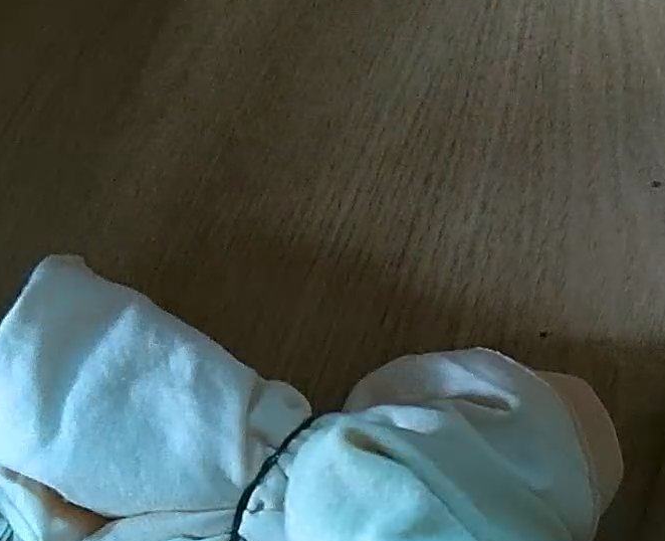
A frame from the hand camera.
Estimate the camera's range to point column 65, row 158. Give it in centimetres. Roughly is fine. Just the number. 16
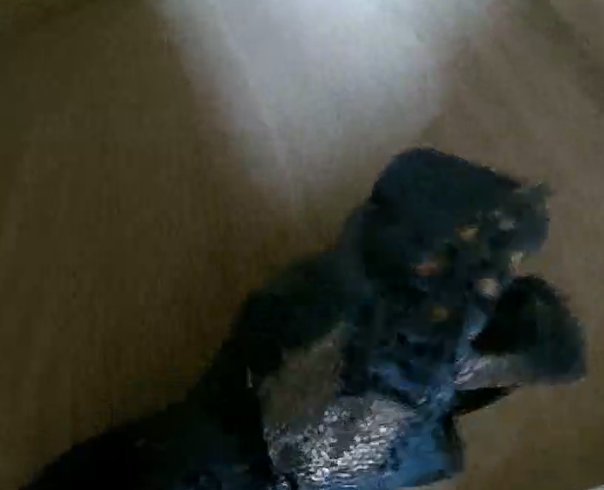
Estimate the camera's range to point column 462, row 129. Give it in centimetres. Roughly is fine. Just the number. 21
